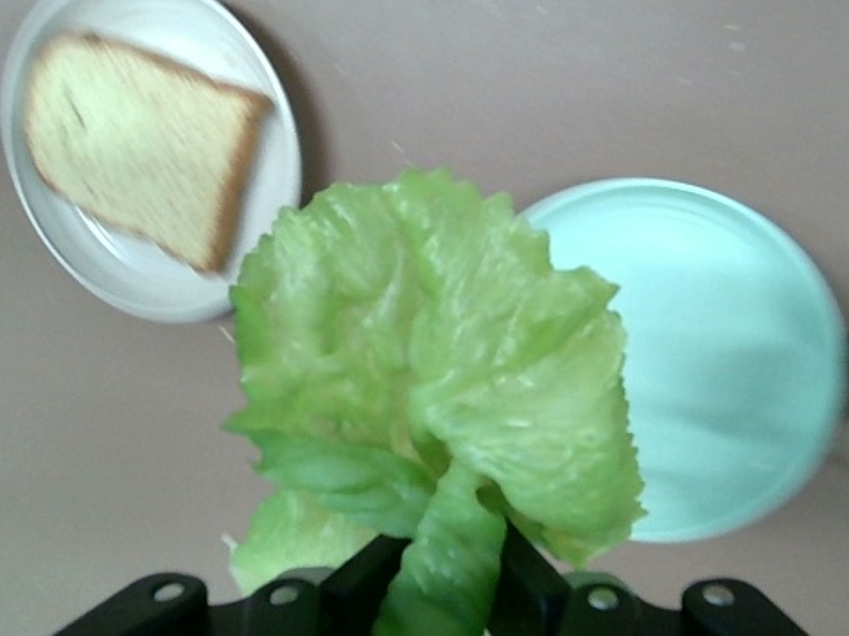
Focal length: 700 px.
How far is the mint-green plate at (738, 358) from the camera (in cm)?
36.5
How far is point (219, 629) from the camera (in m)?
0.105
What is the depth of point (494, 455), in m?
0.132
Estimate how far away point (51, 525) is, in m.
0.533
